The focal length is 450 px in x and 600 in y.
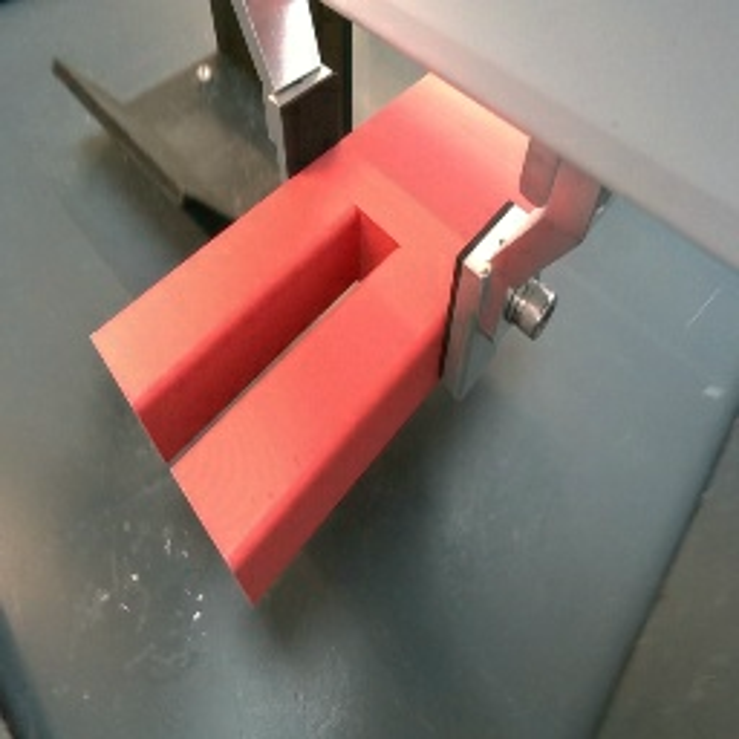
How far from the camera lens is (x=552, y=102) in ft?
0.217

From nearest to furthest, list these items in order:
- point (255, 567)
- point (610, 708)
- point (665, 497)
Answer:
point (255, 567) → point (610, 708) → point (665, 497)

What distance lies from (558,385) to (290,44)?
0.476 ft

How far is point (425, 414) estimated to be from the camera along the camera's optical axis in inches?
7.31

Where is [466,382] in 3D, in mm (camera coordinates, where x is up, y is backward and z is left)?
(-3, -137, -32)

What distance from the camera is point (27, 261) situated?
22.1 cm

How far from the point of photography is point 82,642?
0.478 ft

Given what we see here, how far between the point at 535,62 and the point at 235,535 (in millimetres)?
91

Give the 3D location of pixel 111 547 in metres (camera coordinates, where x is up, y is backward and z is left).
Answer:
(-0.048, -0.160, 0.089)

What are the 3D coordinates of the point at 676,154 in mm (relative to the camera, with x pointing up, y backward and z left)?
(20, -56, -40)

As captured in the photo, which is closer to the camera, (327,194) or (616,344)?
(327,194)

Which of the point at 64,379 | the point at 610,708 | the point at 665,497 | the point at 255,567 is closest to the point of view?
the point at 255,567

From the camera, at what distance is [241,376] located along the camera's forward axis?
0.143 meters

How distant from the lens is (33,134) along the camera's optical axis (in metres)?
0.268

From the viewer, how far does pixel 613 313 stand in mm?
212

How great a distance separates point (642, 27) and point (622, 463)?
0.501 ft

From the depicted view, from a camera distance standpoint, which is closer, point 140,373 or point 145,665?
point 140,373

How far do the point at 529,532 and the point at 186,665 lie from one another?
0.402 ft

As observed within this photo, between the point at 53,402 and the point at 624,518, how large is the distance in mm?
230

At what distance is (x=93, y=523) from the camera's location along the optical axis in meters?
0.163

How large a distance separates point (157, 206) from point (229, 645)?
0.579ft

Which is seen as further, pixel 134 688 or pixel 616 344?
pixel 616 344

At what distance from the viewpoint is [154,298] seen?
0.132m
